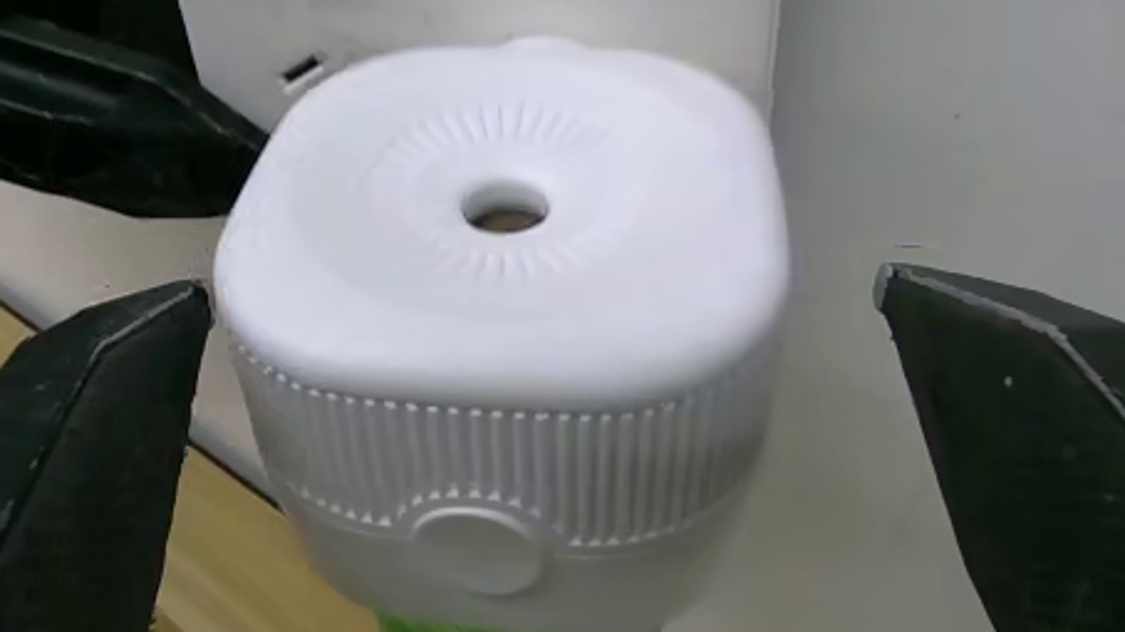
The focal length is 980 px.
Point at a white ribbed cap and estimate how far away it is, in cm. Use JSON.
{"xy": [506, 425], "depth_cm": 8.5}
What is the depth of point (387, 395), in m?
0.086
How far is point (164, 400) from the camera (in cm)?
8.5
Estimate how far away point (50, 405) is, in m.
0.071
